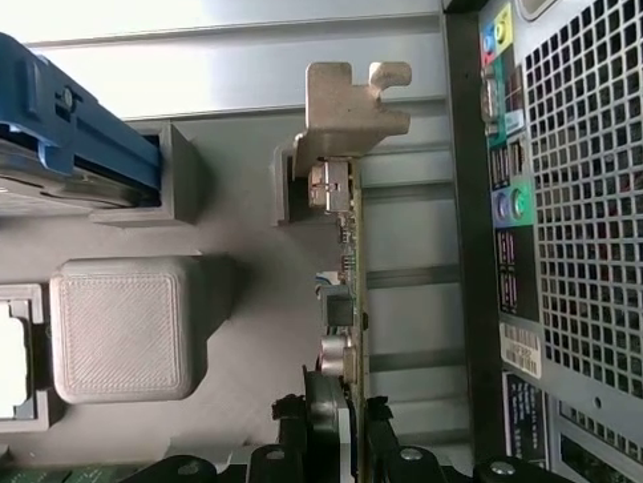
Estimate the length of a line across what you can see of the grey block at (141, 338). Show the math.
Physical span ≈ 2.8 cm
Opposite edges: (139, 256), (144, 400)
Apparent span = √((144 - 139)² + (400 - 256)²) = 144 px
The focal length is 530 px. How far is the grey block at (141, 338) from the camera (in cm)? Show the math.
Depth = focal length · physical span / apparent span = 530 · 2.8 / 144 = 10.3 cm
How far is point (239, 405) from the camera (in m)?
0.245
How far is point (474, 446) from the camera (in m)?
0.236
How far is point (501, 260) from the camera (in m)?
0.226
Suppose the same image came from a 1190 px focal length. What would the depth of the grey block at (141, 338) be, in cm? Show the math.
Depth = focal length · physical span / apparent span = 1190 · 2.8 / 144 = 23.1 cm
